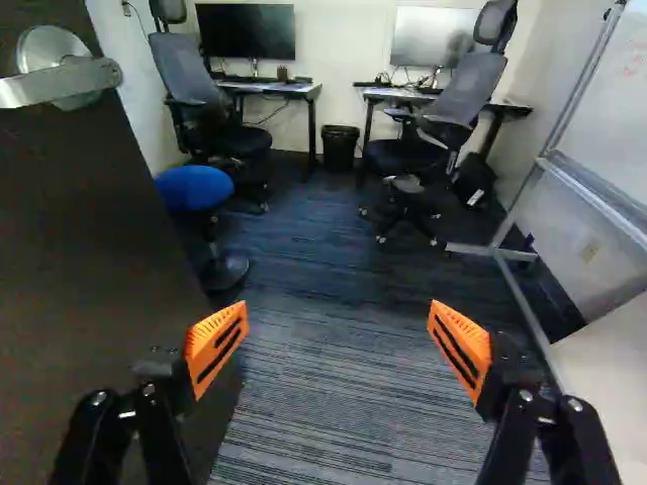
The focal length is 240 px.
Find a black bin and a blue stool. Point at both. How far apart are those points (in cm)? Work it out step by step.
Black bin: pixel (340, 144), depth ≈ 236.3 cm
Blue stool: pixel (193, 189), depth ≈ 95.5 cm
Difference across the image ≈ 101.3 cm
Depth difference = 236.3 − 95.5 = 140.8 cm
Total distance = √(difference across the image² + depth difference²) = √(101.3² + 140.8²) = 173.5 cm
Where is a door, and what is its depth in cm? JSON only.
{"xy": [91, 262], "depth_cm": 30.9}
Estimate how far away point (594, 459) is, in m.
0.077
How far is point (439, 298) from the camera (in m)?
1.284
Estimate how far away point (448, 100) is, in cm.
136.1
